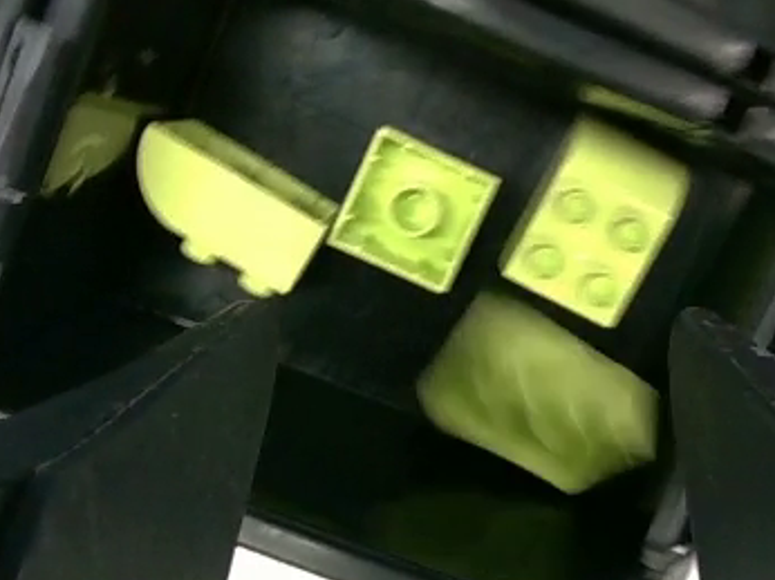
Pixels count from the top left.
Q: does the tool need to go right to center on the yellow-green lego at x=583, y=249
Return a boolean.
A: true
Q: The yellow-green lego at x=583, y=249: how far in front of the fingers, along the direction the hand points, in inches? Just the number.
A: 2
